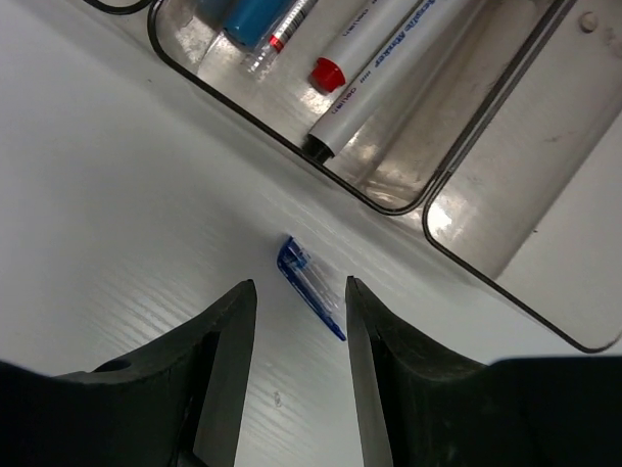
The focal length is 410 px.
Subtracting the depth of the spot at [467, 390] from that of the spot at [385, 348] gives 4 centimetres.
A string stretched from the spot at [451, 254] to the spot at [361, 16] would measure 10 centimetres.
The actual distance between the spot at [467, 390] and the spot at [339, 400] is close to 16 centimetres.
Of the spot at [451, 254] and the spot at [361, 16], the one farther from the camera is the spot at [451, 254].
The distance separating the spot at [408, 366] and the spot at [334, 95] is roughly 11 centimetres.
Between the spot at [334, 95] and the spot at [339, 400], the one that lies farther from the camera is the spot at [339, 400].
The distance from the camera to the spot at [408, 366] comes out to 7 centimetres.
